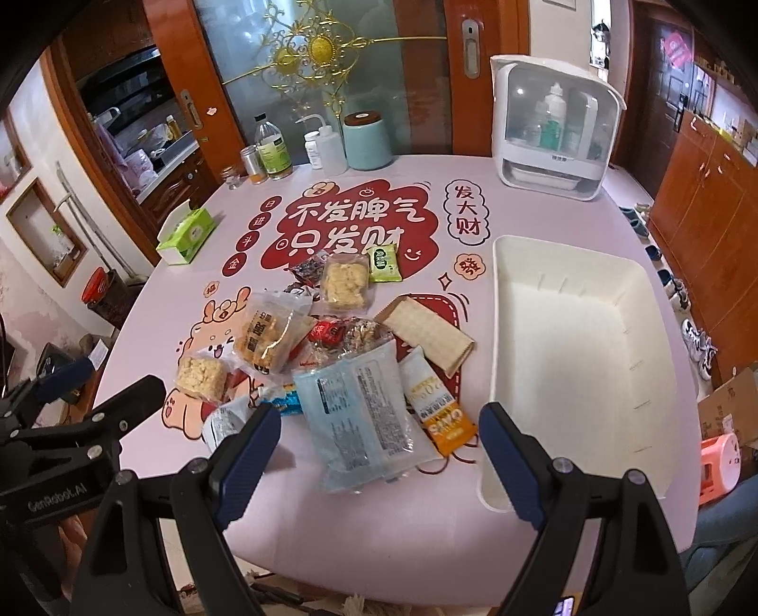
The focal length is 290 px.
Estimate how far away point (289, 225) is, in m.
0.548
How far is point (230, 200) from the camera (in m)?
0.674
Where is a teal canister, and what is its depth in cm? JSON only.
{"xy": [367, 140], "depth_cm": 55.9}
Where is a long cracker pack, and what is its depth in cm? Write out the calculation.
Location: (428, 334)
Endpoints: (413, 347), (439, 314)
Apparent span = sqrt((439 - 413)**2 + (347 - 314)**2) = 42 px
Actual span ~ 5.5 cm
Distance = focal length * actual span / apparent span = 290 * 5.5 / 42 = 38.0 cm
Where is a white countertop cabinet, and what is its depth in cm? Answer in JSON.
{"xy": [554, 123], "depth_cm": 38.8}
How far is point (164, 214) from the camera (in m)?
1.173
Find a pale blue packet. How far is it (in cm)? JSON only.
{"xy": [362, 417], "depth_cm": 29.5}
